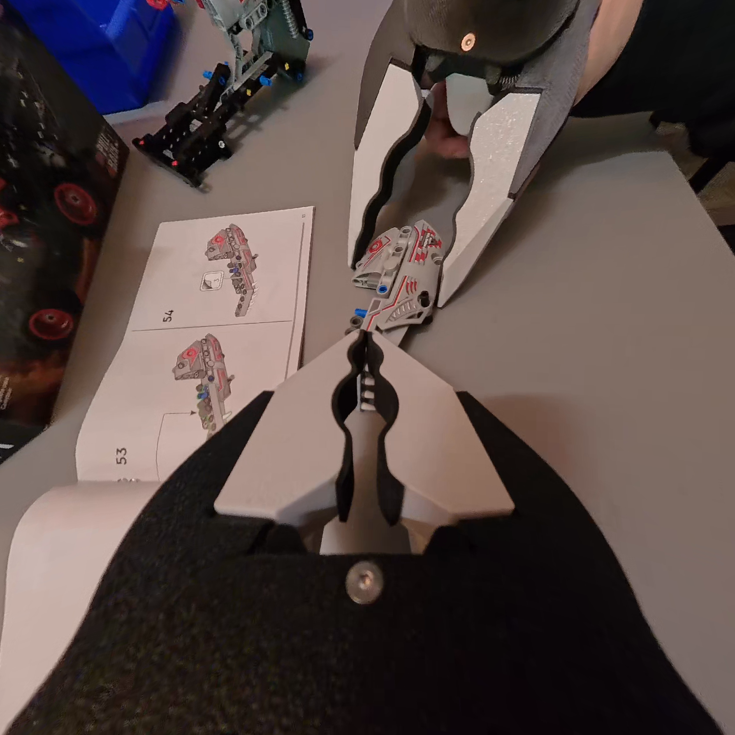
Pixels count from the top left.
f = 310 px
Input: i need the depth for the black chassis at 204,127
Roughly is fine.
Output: 255 millimetres.
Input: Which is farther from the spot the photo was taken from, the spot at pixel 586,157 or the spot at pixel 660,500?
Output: The spot at pixel 586,157.
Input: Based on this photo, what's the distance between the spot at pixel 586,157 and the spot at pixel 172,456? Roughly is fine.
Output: 335 millimetres.
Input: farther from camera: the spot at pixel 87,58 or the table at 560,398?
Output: The spot at pixel 87,58.
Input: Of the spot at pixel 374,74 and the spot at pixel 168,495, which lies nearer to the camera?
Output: The spot at pixel 168,495.
